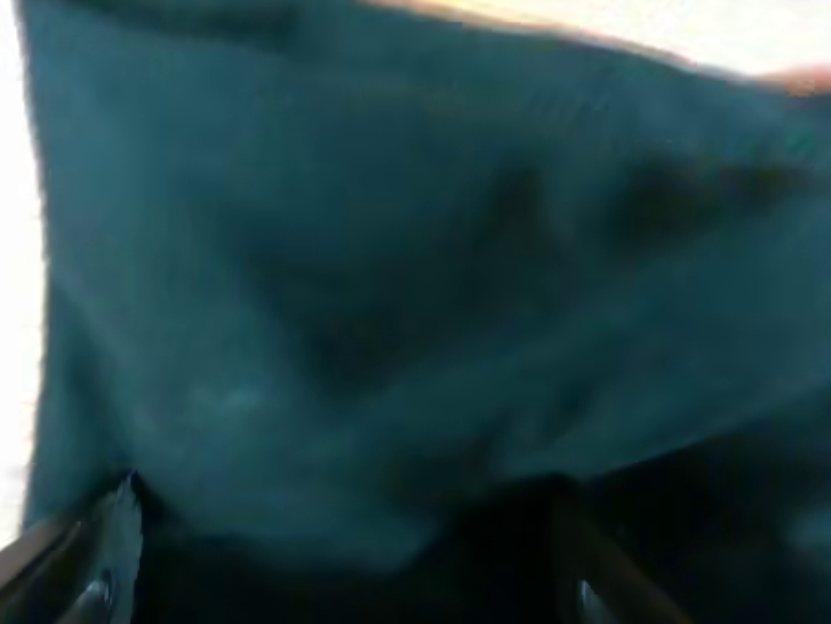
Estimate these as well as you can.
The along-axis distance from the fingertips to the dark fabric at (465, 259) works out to 2.1 centimeters.
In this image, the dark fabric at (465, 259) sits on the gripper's right.
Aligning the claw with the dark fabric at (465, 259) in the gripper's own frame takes 2.1 centimeters to the right and 3.4 centimeters up.
